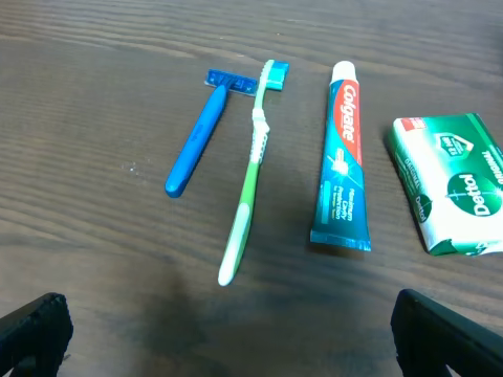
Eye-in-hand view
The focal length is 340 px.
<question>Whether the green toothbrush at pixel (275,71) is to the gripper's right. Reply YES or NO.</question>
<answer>YES</answer>
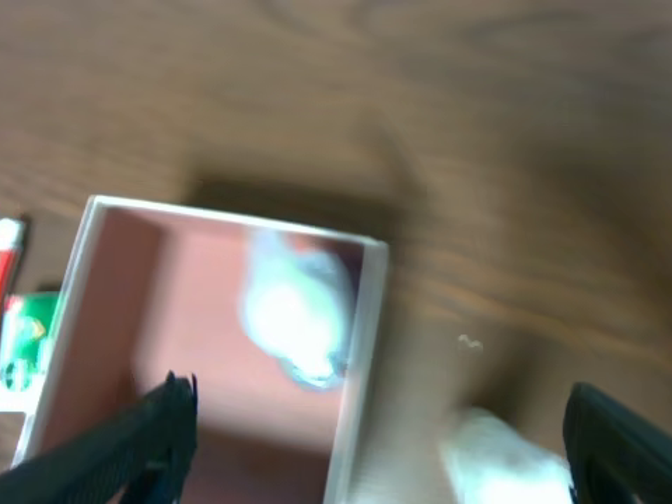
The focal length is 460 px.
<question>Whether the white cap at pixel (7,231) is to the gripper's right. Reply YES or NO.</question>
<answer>NO</answer>
